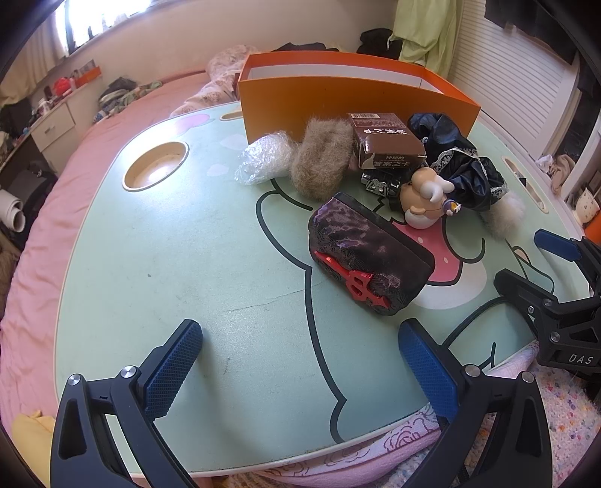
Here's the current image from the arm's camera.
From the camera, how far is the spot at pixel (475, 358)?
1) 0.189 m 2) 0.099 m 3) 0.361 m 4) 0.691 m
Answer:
2
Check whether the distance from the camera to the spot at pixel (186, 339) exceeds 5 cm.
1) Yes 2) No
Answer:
1
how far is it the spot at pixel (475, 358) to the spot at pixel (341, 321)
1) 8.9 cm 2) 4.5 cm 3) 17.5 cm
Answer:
1
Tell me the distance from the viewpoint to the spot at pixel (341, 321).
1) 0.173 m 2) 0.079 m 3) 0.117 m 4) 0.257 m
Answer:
3
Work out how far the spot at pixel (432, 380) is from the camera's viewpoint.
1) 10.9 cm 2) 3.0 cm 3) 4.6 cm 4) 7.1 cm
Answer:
4
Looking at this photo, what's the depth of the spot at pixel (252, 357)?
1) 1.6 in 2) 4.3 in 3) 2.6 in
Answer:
2
